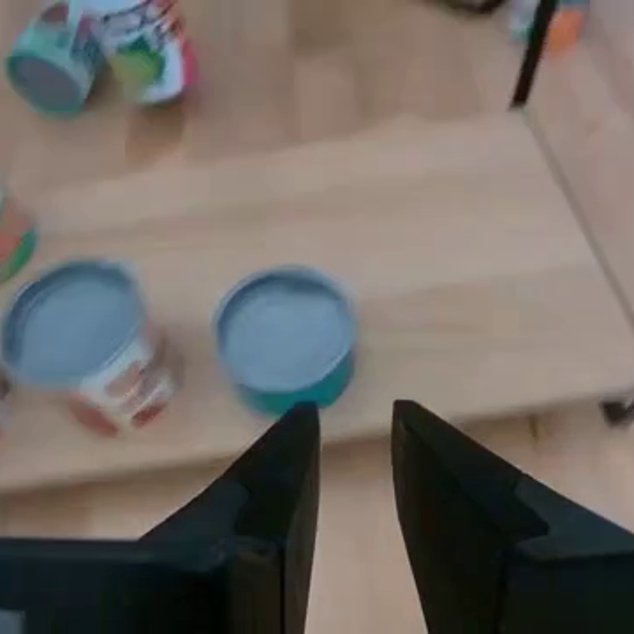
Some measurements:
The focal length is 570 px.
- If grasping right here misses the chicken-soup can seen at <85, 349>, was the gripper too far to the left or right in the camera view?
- right
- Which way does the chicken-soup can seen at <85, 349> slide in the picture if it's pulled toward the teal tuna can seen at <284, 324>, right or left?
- right
